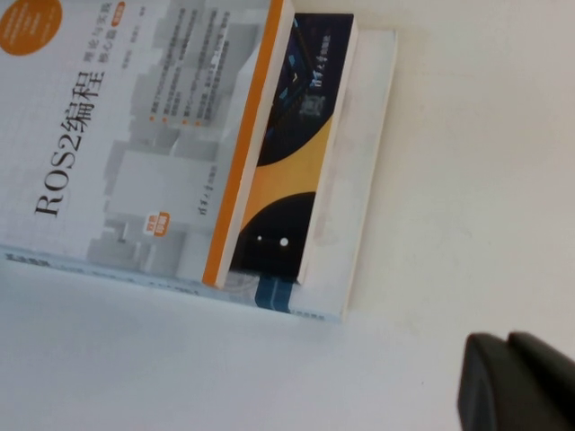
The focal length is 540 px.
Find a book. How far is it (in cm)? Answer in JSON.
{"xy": [272, 249], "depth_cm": 30.9}
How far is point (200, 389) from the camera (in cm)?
33.2
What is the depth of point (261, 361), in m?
0.331
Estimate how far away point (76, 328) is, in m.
0.359
